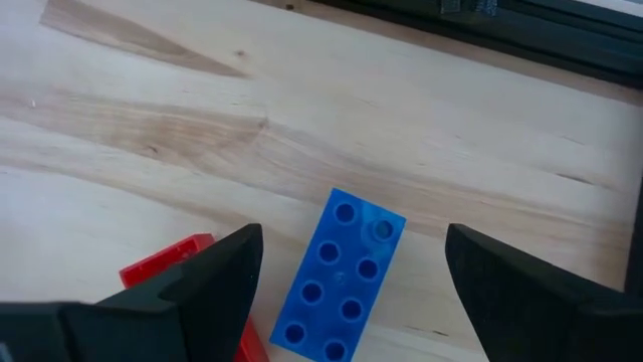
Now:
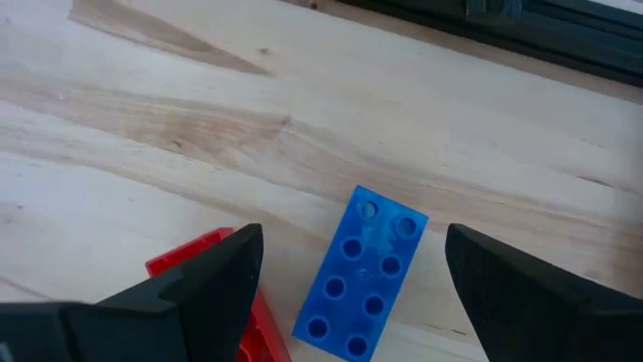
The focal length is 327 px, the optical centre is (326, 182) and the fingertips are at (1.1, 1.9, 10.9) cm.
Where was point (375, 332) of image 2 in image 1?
[353, 336]
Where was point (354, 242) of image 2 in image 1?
[330, 246]
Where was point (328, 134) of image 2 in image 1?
[306, 136]
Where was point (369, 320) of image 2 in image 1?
[347, 324]
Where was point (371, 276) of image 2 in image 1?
[348, 279]
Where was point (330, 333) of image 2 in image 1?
[307, 338]
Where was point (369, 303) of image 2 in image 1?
[346, 307]
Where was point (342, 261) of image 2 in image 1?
[318, 266]
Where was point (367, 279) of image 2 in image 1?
[344, 283]
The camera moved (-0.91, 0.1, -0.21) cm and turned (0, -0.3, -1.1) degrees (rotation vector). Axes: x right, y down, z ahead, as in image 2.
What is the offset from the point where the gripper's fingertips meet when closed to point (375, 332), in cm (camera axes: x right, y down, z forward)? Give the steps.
Match in image 1: (353, 336)
Lens distortion: small
With the camera's turn undone = (353, 336) rotated by (0, 0.3, 1.1) degrees = (352, 337)
Disparity in x = 352 − 375 = -23 px
Pixels from centre = 352 − 326 = 26 px
Depth = (focal length × move right − pixels from centre × move ahead) ÷ disparity = (327 × (-0.91) − 26 × (-0.21)) ÷ (-23) = (-297.57 − (-5.46)) ÷ (-23) = -292.11 ÷ (-23) = 12.7 cm
Right of the camera = (x − centre x) × depth ÷ focal length = (375 − 326) × 12.7 ÷ 327 = 1.9 cm
Down from the camera = (y − centre y) × depth ÷ focal length = (332 − 182) × 12.7 ÷ 327 = 5.8 cm
From the fingertips = (right, down, depth) − fingertips = (1.9, 5.8, 12.7) − (1.1, 1.9, 10.9) = (0.8, 3.9, 1.8) cm
If I closed now, would that point be between the fingertips? no
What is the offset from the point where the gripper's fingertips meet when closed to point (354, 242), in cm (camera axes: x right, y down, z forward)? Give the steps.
Match in image 1: (330, 246)
Lens distortion: small
With the camera's turn undone = (330, 246) rotated by (0, 0.3, 1.1) degrees = (330, 246)
Disparity in x = 330 − 354 = -24 px
Pixels from centre = 330 − 326 = 4 px
Depth = (focal length × move right − pixels from centre × move ahead) ÷ disparity = (327 × (-0.91) − 4 × (-0.21)) ÷ (-24) = (-297.57 − (-0.84)) ÷ (-24) = -296.73 ÷ (-24) = 12.4 cm
Right of the camera = (x − centre x) × depth ÷ focal length = (354 − 326) × 12.4 ÷ 327 = 1.1 cm
Down from the camera = (y − centre y) × depth ÷ focal length = (242 − 182) × 12.4 ÷ 327 = 2.3 cm
From the fingertips = (right, down, depth) − fingertips = (1.1, 2.3, 12.4) − (1.1, 1.9, 10.9) = (0.0, 0.4, 1.5) cm
If I closed now, would that point be between the fingertips? maybe
